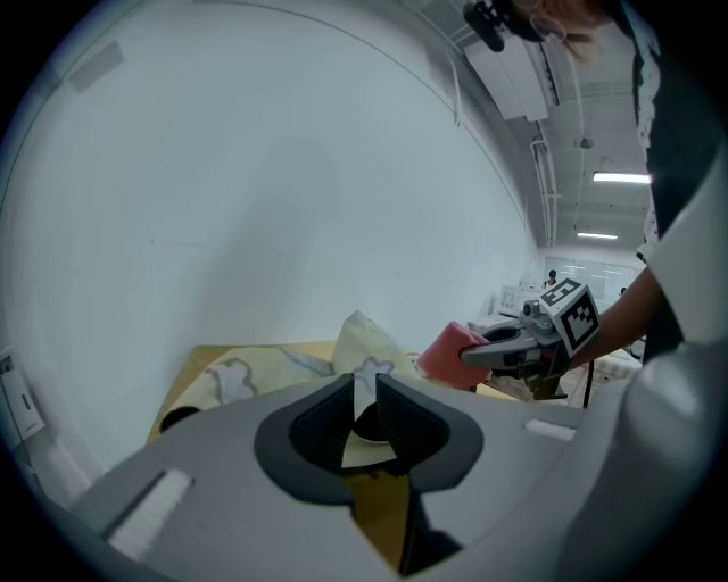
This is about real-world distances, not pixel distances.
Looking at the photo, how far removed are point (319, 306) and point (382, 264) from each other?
26.5 cm

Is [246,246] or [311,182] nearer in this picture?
[246,246]

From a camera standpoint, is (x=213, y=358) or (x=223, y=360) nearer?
(x=223, y=360)

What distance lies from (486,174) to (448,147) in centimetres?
58.7

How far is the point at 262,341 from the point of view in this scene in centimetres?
41.8

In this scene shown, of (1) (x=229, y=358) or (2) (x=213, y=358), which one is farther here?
(2) (x=213, y=358)

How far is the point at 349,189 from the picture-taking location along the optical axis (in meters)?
0.494

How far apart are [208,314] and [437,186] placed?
997mm

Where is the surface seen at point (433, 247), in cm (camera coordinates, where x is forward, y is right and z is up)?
(74.6, 31.9, 19.5)

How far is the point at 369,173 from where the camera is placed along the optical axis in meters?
0.520

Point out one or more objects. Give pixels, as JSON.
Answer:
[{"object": "umbrella", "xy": [367, 338]}]

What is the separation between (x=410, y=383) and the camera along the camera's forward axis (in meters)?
0.086

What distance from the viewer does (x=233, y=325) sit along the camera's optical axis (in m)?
0.374

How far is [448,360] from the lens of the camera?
0.731ft

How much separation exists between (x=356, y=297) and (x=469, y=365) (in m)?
0.402

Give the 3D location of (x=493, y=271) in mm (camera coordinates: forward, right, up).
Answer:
(1228, 1066, 154)

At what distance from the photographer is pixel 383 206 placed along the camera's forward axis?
57.1 centimetres

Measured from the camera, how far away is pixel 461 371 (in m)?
0.216
